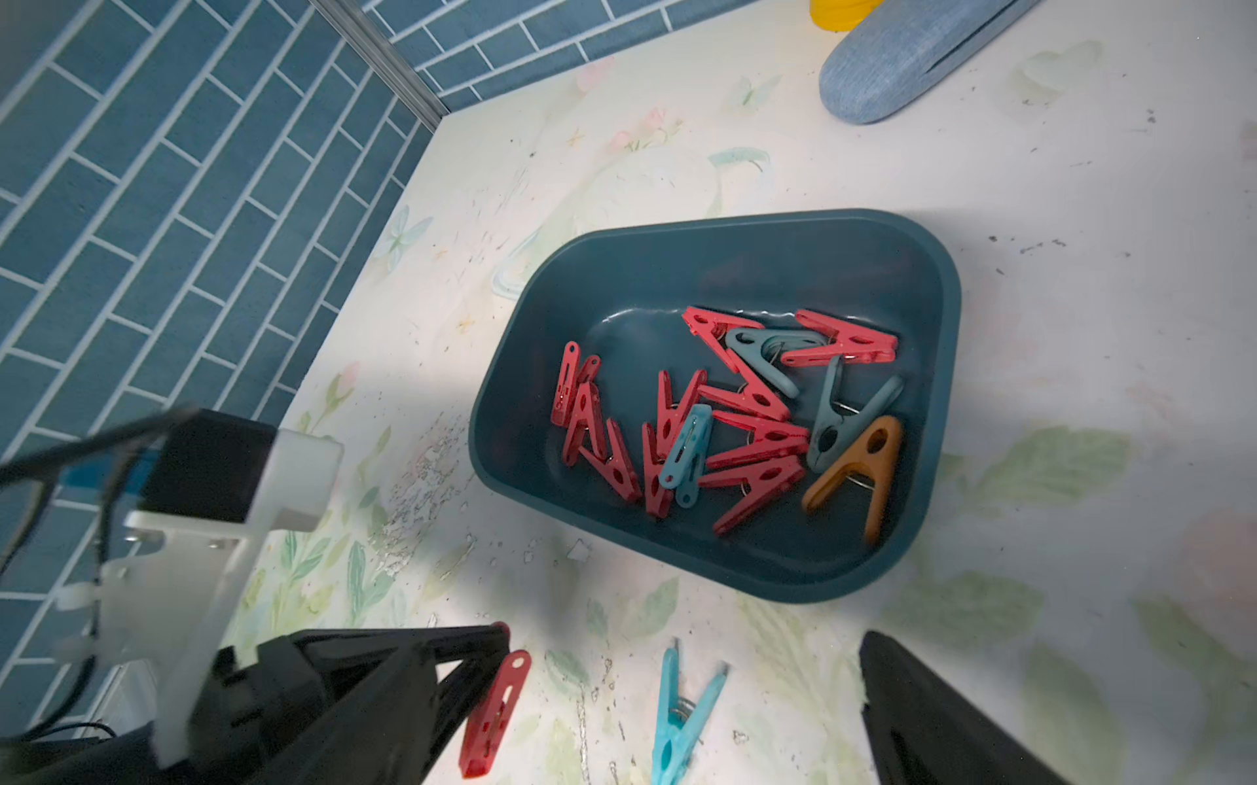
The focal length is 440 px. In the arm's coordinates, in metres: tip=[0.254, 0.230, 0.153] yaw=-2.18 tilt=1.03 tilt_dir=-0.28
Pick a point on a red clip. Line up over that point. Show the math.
Red clip: pixel (770, 478)
Where the gripper would land: (783, 656)
Error right in the image: about 0.007 m (as if seen from straight overhead; perspective puts the point's pixel left of the landing spot)
Error up in the image: about 0.078 m
Image right, in the arm's axes = (cos(yaw), sin(yaw)) = (cos(-2.18), sin(-2.18)) = (-0.572, -0.820)
Image up, in the arm's axes = (-sin(yaw), cos(yaw)) = (0.820, -0.572)
Move = error right * image right + error up * image up = 0.007 * (-0.572, -0.820) + 0.078 * (0.820, -0.572) = (0.060, -0.050) m
Target = tip + move = (0.254, 0.230) + (0.060, -0.050) = (0.314, 0.180) m
Length of the move = sqrt(0.060^2 + (-0.050)^2) = 0.078 m
Lined up already (within 0.02 m)? 0.078 >= 0.02, so no
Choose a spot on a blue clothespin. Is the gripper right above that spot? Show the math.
Blue clothespin: pixel (683, 717)
Where the gripper would land: (783, 656)
Error right in the image: about -0.052 m
Error up in the image: about -0.025 m
Image right, in the arm's axes = (cos(yaw), sin(yaw)) = (cos(-2.18), sin(-2.18)) = (-0.572, -0.820)
Image up, in the arm's axes = (-sin(yaw), cos(yaw)) = (0.820, -0.572)
Move = error right * image right + error up * image up = -0.052 * (-0.572, -0.820) + (-0.025) * (0.820, -0.572) = (0.009, 0.057) m
Target = tip + move = (0.254, 0.230) + (0.009, 0.057) = (0.263, 0.287) m
Length of the move = sqrt(0.009^2 + 0.057^2) = 0.058 m
Lined up (within 0.02 m)? 0.058 >= 0.02, so no
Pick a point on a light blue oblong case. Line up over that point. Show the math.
Light blue oblong case: pixel (914, 39)
Where the gripper would land: (783, 656)
Error right in the image: about 0.131 m
Error up in the image: about 0.307 m
Image right, in the arm's axes = (cos(yaw), sin(yaw)) = (cos(-2.18), sin(-2.18)) = (-0.572, -0.820)
Image up, in the arm's axes = (-sin(yaw), cos(yaw)) = (0.820, -0.572)
Move = error right * image right + error up * image up = 0.131 * (-0.572, -0.820) + 0.307 * (0.820, -0.572) = (0.177, -0.283) m
Target = tip + move = (0.254, 0.230) + (0.177, -0.283) = (0.431, -0.053) m
Length of the move = sqrt(0.177^2 + (-0.283)^2) = 0.334 m
Lined up already (within 0.02 m)? 0.334 >= 0.02, so no
